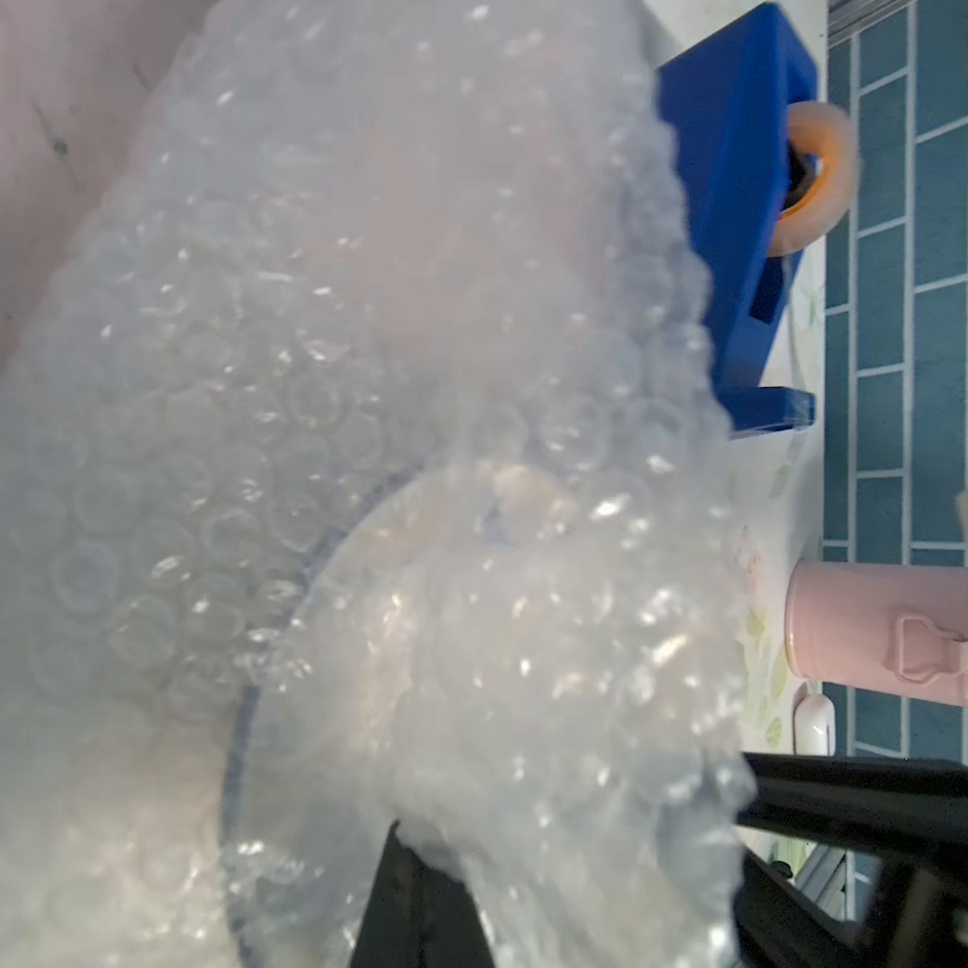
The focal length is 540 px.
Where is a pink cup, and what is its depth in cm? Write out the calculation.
Location: (895, 630)
Edges: (888, 692), (911, 566)
Span in pixels = √((911 − 888)² + (692 − 566)²) = 128 px
Real span ≈ 8.5 cm
Distance = focal length × real span / span in pixels = 540 × 8.5 / 128 = 35.9 cm
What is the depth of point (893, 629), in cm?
37.6
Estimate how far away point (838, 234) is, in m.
0.546
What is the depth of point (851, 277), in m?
0.541
